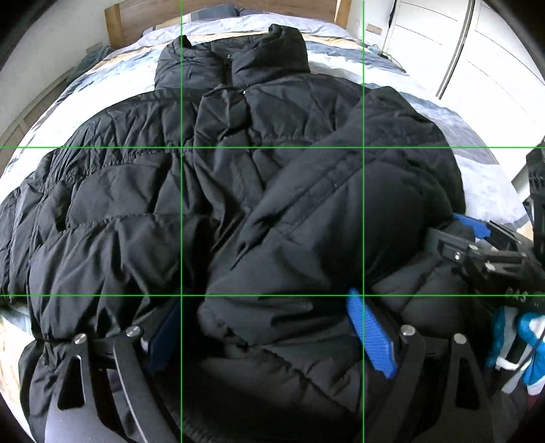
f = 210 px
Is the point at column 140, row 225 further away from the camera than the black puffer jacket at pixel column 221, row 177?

nope

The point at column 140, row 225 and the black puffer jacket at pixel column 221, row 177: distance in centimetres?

8.0 cm

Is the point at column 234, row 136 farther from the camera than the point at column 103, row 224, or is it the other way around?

the point at column 234, row 136

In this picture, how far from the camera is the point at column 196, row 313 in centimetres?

10.5 cm

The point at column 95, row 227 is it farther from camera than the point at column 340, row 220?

yep

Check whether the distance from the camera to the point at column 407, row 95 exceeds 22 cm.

yep

